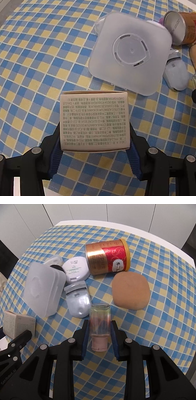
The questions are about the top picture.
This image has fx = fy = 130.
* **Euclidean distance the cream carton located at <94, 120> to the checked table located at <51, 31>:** 15.9 centimeters
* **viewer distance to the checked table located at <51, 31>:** 18.3 centimeters
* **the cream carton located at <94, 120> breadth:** 4.8 centimeters
